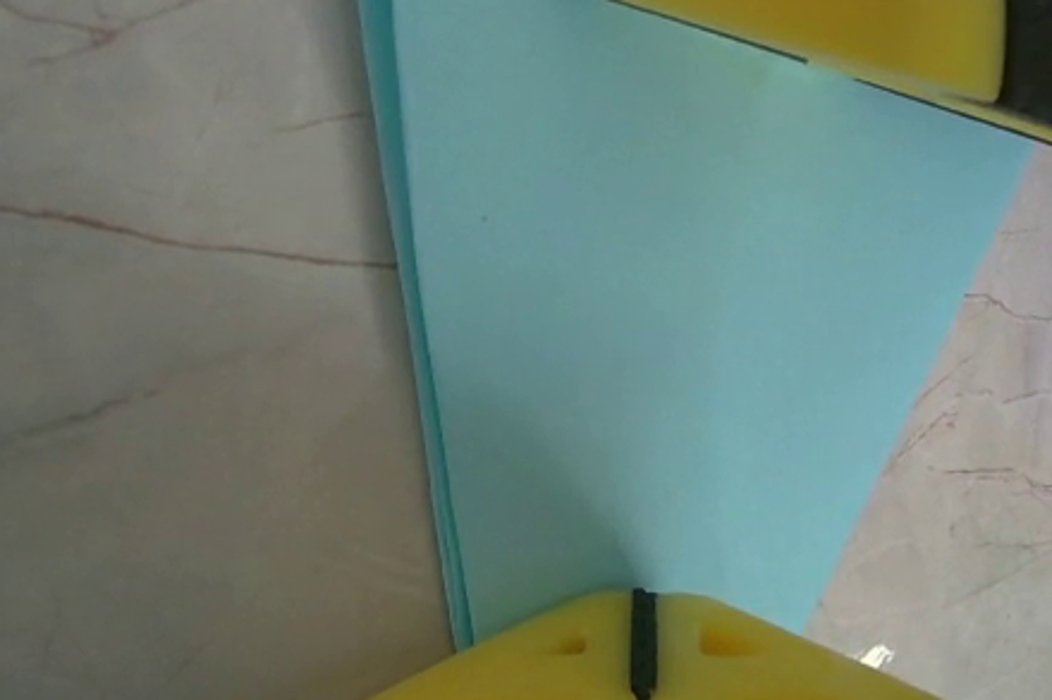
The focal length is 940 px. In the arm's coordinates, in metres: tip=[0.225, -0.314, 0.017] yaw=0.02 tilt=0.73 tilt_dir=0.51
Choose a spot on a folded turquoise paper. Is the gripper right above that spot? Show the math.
Folded turquoise paper: pixel (651, 316)
Going straight down, the gripper lands at: (622, 636)
Gap right in the picture: about 0.002 m
Gap up in the picture: about 0.033 m
Picture right, in the arm's axes = (cos(yaw), sin(yaw)) = (cos(0.02), sin(0.02)) = (1.000, 0.020)
Picture up, in the arm's axes = (-sin(yaw), cos(yaw)) = (-0.020, 1.000)
Move = gap right * picture right + gap up * picture up = 0.002 * (1.000, 0.020) + 0.033 * (-0.020, 1.000) = (0.001, 0.033) m
Goal = tip + move = (0.225, -0.314) + (0.001, 0.033) = (0.226, -0.281) m
Length of the move = sqrt(0.001^2 + 0.033^2) = 0.033 m
Lined up (within 0.02 m)? 0.033 >= 0.02, so no
